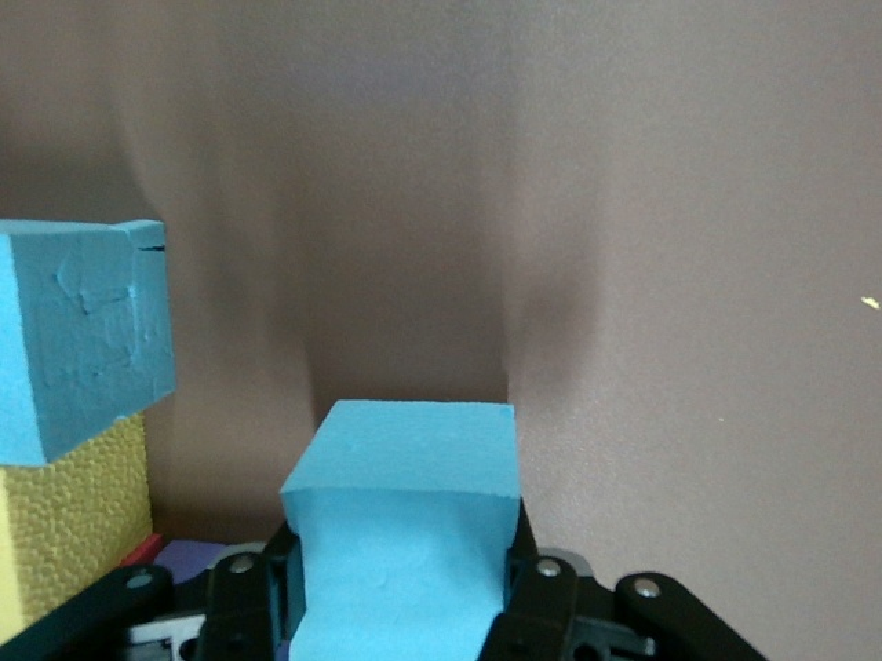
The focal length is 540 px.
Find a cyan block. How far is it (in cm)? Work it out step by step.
Position in the image: (87, 357)
Edge pixels: (87, 223), (87, 438)
Span in pixels = 438 - 223 = 215 px
Actual span ~ 6.0 cm
Depth = focal length * actual span / span in pixels = 540 * 6.0 / 215 = 15.1 cm
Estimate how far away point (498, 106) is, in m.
0.163
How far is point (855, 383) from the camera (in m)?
0.175
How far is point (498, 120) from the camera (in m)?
0.164
